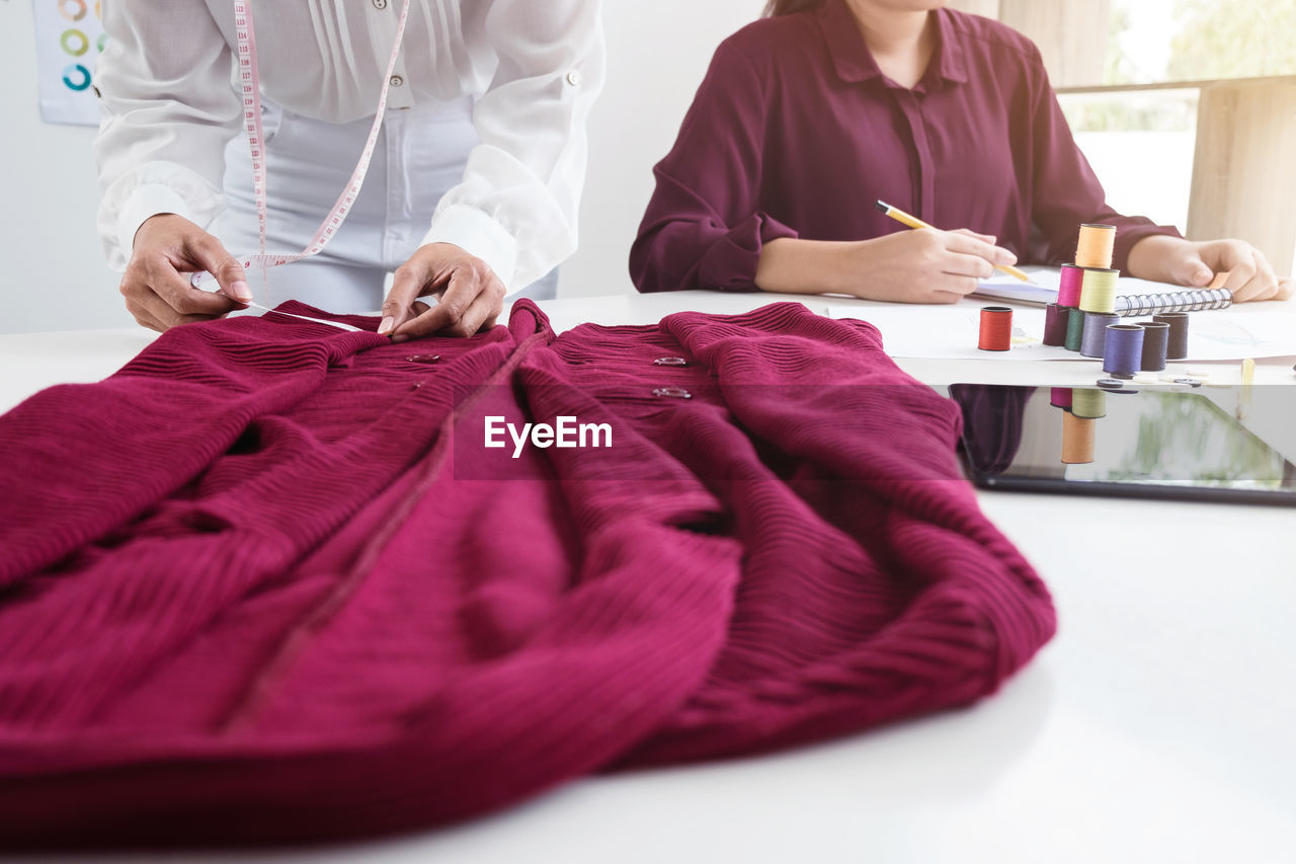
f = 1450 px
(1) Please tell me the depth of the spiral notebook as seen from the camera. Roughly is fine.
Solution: 4 feet
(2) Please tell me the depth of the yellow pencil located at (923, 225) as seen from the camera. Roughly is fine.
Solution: 5 feet
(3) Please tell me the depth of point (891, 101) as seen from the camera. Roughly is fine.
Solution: 6 feet
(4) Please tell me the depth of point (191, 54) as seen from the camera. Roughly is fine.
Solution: 4 feet
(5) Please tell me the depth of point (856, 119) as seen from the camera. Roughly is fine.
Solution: 6 feet
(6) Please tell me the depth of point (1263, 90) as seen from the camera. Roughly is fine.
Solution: 7 feet
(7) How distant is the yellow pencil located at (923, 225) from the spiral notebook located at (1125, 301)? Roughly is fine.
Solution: 1 foot
